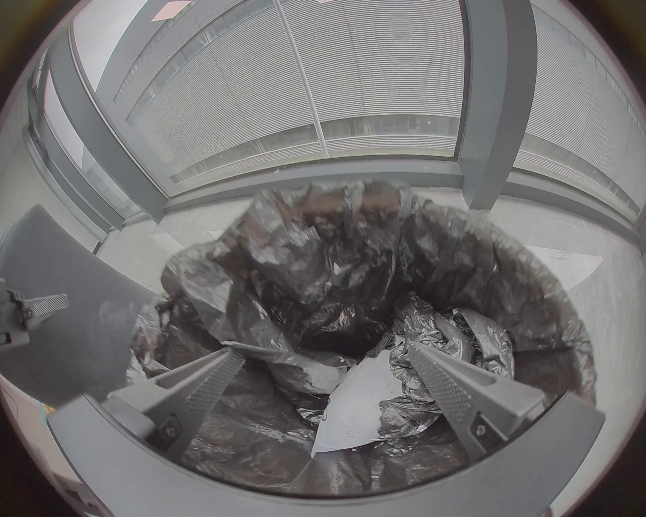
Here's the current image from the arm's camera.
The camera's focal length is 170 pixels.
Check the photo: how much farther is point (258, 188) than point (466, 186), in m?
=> 0.221
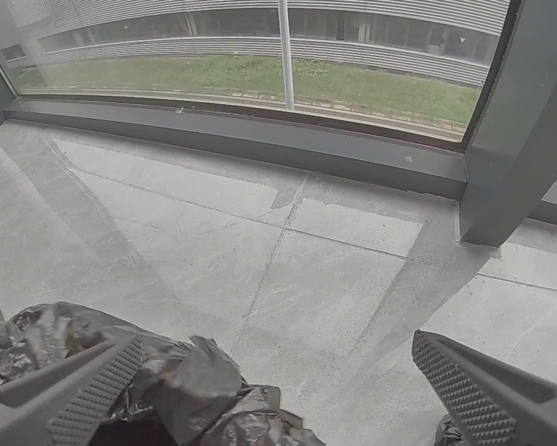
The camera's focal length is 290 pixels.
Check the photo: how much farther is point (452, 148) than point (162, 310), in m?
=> 0.062
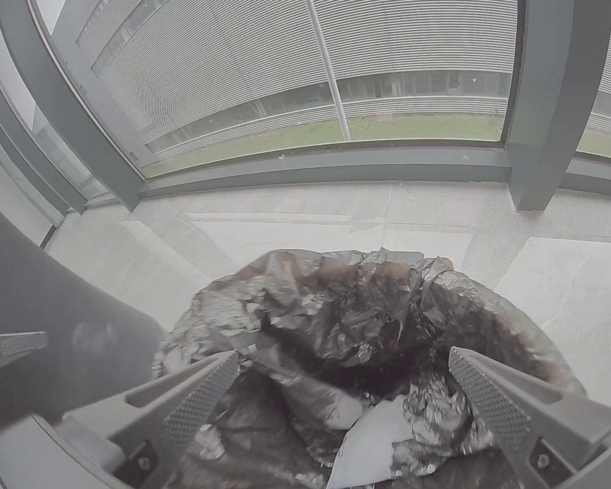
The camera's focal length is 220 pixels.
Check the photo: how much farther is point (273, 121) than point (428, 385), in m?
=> 0.419
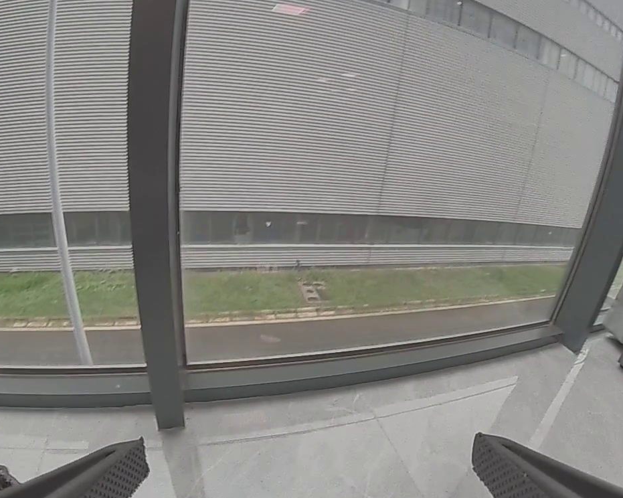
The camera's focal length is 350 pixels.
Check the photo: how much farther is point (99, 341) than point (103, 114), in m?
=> 0.170
